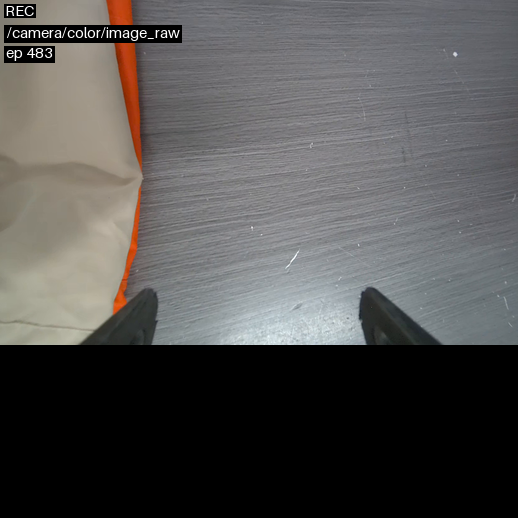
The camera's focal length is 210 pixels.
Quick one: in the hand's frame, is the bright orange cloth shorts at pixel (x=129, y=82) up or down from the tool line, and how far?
Looking through the wrist camera, the vertical separation between the gripper's forward line and the bright orange cloth shorts at pixel (x=129, y=82) is 77 mm up.
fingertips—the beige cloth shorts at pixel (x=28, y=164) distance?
The gap between the jaw tips and the beige cloth shorts at pixel (x=28, y=164) is about 185 mm.
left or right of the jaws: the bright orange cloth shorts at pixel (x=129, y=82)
In the photo, the bright orange cloth shorts at pixel (x=129, y=82) is found to the left of the gripper.
